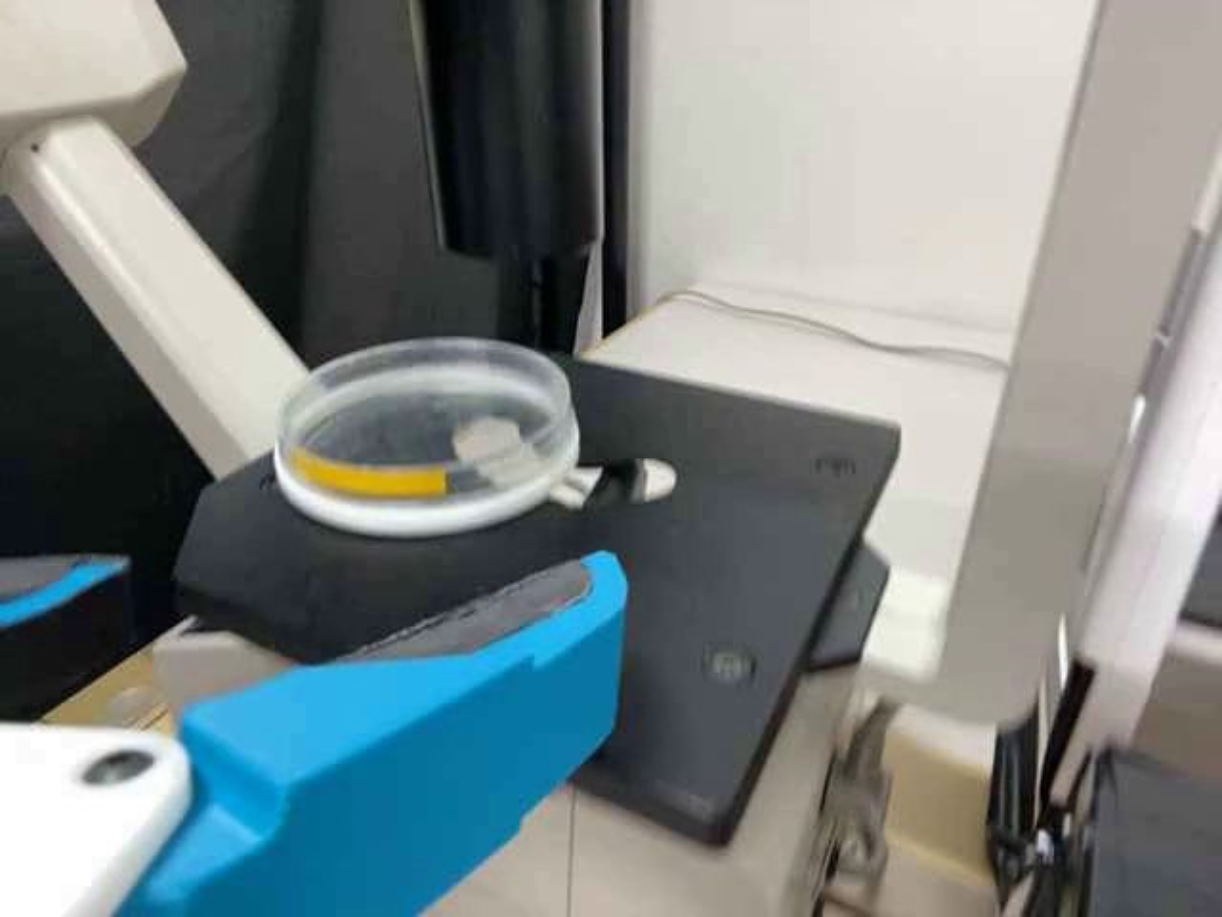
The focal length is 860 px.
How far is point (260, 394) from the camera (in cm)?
30.6
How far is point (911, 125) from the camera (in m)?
0.790
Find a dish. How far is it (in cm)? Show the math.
Pixel: (424, 436)
Endpoints: (274, 457), (575, 419)
Size in the image = √((575 − 274)² + (457 − 419)²) = 303 px
Physical size ≈ 9.1 cm
Distance from the camera = focal length × physical size ÷ size in the image = 860 × 9.1 ÷ 303 = 25.8 cm
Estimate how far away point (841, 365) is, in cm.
77.8
